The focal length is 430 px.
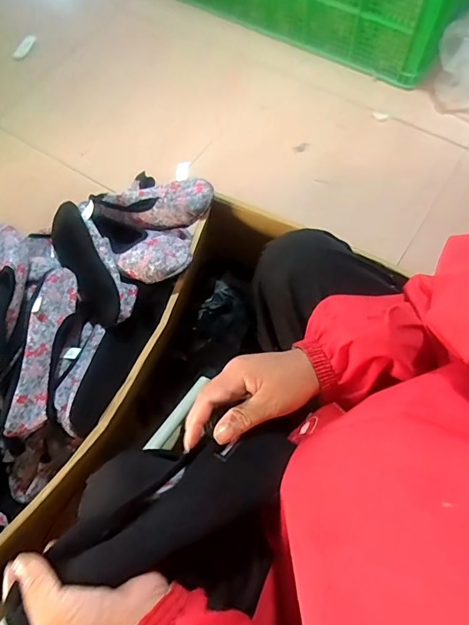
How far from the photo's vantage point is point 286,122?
1.257m

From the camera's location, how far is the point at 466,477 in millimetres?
217

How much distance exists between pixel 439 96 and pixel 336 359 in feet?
3.707

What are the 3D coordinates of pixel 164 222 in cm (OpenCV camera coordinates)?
(-12.2, -15.8, 75.6)

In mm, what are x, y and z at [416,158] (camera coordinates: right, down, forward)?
(511, -433, 1212)

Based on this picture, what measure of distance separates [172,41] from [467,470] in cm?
153.8

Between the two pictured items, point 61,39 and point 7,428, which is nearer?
point 7,428

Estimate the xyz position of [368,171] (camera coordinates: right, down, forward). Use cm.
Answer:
(39.5, -41.5, 127.5)

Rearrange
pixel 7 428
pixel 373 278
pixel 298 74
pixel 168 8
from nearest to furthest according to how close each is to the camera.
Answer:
1. pixel 373 278
2. pixel 7 428
3. pixel 298 74
4. pixel 168 8

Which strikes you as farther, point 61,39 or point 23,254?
point 61,39

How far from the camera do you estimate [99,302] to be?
2.317ft

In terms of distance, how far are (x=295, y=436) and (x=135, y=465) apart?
0.601ft

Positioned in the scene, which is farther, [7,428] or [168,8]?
[168,8]

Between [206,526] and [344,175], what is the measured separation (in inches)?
46.21

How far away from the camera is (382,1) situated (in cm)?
113.3

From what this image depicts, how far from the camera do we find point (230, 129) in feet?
4.425

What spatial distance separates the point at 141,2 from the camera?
4.602ft

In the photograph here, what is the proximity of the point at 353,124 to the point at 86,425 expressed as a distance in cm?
108.1

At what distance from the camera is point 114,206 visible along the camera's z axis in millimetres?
785

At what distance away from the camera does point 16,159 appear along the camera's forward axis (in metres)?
1.291

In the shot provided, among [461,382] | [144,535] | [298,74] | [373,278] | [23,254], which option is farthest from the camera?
[298,74]

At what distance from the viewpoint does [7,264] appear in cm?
68.5

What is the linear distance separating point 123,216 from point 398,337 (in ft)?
1.811
